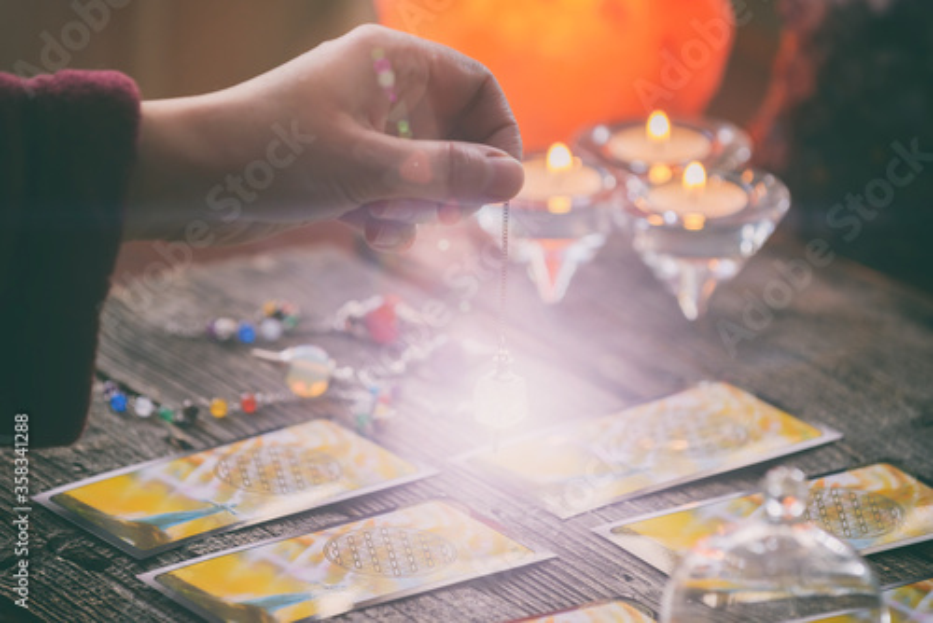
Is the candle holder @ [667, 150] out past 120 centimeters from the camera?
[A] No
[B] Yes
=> [A]
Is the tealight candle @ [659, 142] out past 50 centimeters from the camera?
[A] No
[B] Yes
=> [B]
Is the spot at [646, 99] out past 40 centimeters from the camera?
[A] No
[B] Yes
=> [B]
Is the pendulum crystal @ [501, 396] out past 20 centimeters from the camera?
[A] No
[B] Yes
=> [B]
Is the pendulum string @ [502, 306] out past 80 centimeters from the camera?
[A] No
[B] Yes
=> [A]
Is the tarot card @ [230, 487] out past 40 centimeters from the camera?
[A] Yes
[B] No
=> [A]
